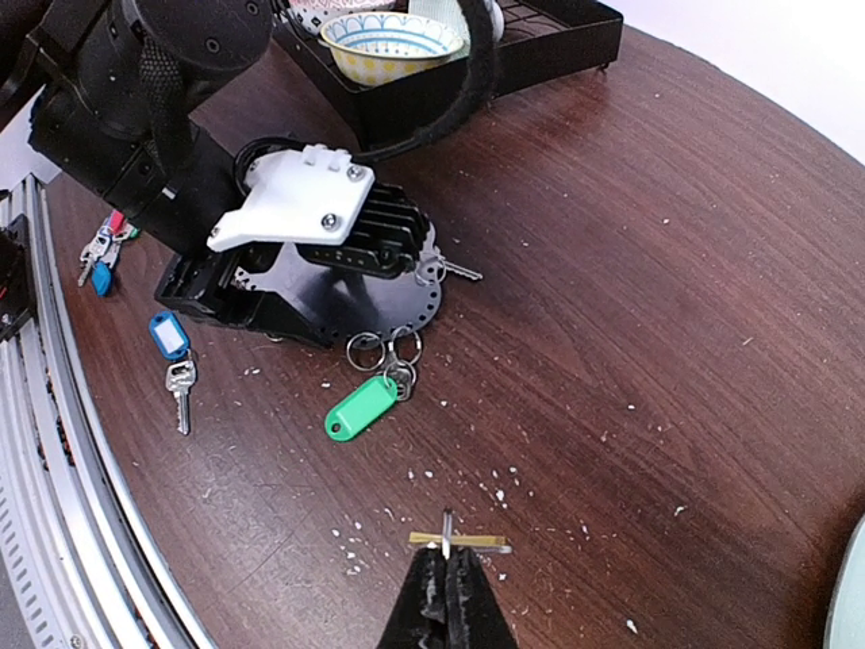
The estimated width of the green tag seen at (x=358, y=411) is 2.1 centimeters.
The real-world distance between the green tag seen at (x=358, y=411) and the silver key seen at (x=181, y=377) is approximately 13.3 centimeters.
Judging from the image, the green tag seen at (x=358, y=411) is about 4.9 centimeters long.
